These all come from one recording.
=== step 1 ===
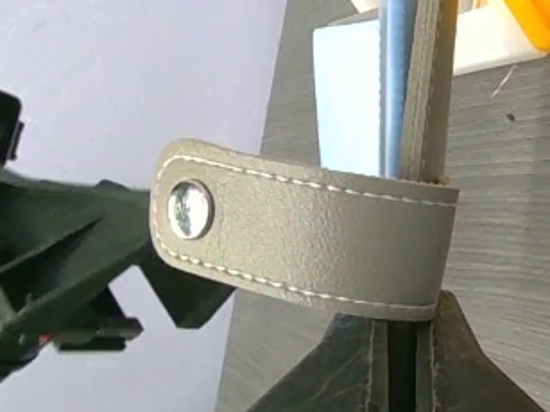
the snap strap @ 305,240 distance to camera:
11.6 centimetres
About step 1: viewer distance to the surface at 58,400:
82.0 centimetres
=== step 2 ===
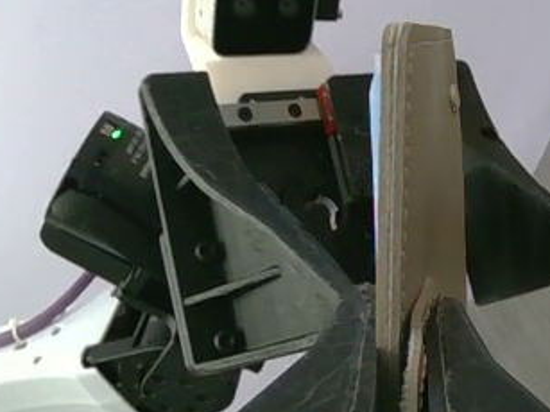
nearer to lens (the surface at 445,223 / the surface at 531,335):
the surface at 445,223
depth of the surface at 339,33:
75.7 centimetres
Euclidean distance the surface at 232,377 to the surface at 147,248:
8.1 centimetres
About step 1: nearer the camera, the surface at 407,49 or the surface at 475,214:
the surface at 407,49
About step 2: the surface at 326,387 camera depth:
9.2 centimetres
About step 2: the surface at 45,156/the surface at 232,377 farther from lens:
the surface at 45,156
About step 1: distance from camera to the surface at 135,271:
83.4 centimetres
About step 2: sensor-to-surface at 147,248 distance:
35.8 centimetres
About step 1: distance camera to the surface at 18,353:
38.7 centimetres
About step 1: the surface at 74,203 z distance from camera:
34.1 centimetres
